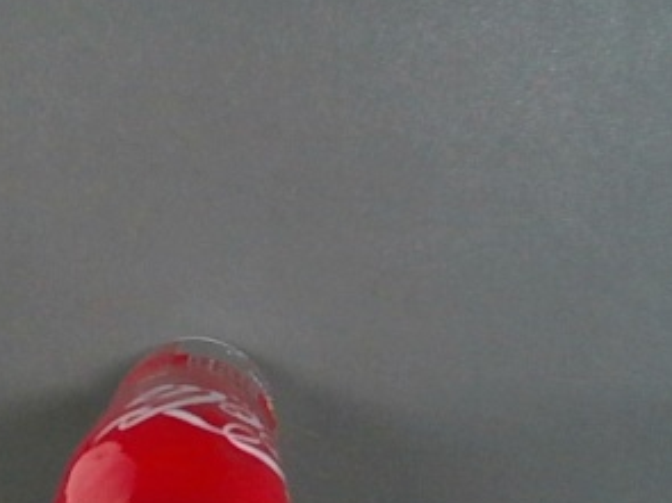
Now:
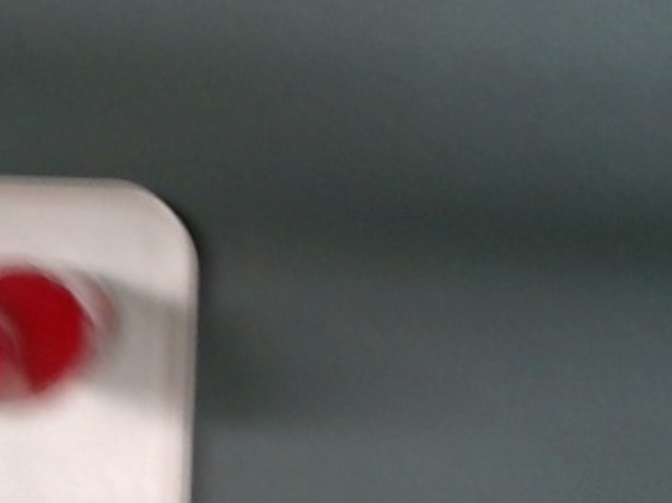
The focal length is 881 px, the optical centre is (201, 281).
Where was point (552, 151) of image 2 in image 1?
out of view
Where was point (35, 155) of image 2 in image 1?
out of view
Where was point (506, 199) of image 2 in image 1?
out of view
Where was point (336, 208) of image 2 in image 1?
out of view
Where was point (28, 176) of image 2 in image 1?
out of view
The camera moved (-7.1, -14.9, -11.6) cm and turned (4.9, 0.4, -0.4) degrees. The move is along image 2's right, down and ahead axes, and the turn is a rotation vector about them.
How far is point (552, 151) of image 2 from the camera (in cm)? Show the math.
In image 1: out of view, so can't triangulate
Estimated depth ≈ 40.4 cm
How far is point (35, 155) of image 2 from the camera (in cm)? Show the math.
In image 1: out of view, so can't triangulate
Estimated depth ≈ 40.5 cm
